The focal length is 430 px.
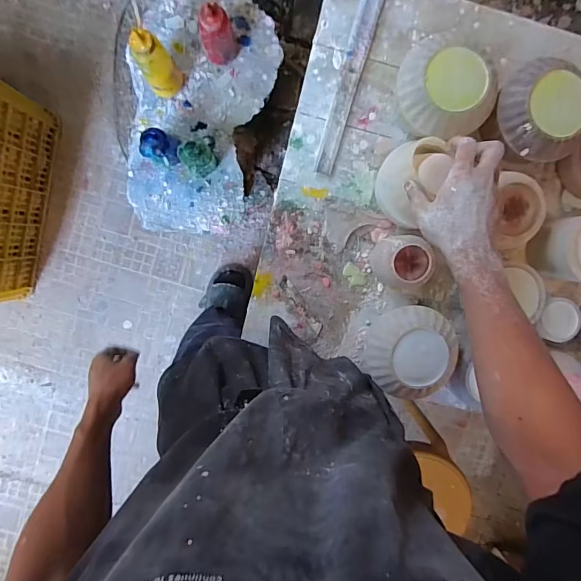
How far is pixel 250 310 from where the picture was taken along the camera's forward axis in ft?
2.151

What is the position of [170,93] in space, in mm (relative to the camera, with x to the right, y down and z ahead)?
(-266, -435, 946)

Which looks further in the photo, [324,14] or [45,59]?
[45,59]

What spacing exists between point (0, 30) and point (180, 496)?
1567 mm

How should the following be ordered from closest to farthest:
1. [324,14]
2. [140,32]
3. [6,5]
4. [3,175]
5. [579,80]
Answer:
[579,80] → [324,14] → [140,32] → [3,175] → [6,5]

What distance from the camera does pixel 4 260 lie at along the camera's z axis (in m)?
1.171

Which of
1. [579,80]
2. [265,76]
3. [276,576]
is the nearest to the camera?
[276,576]

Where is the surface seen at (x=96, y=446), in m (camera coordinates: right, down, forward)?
(-0.242, 0.195, 0.527)

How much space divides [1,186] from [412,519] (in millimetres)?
1218

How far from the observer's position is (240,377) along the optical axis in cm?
50.3

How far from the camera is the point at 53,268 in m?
1.350

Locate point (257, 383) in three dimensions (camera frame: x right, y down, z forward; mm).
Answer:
(-37, 106, 481)

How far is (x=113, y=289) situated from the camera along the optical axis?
53.87 inches

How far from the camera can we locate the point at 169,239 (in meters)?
1.346

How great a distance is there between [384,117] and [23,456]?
1.530 metres

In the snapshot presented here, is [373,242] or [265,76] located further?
[265,76]

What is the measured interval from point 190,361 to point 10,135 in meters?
0.927

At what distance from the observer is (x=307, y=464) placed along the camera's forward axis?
352 mm

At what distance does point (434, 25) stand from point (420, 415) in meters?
0.938

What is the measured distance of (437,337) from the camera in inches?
22.36

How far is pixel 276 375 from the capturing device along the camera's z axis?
480 millimetres

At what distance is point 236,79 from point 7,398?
3.993 feet

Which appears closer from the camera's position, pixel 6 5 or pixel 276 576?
pixel 276 576
